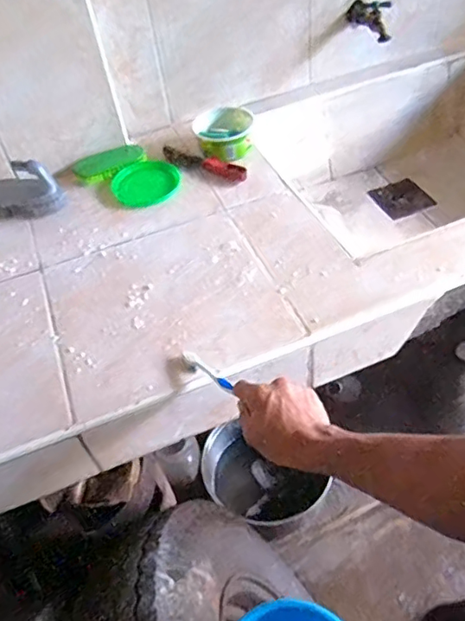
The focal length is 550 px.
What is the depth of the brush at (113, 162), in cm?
101.4
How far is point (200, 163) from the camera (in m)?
0.955
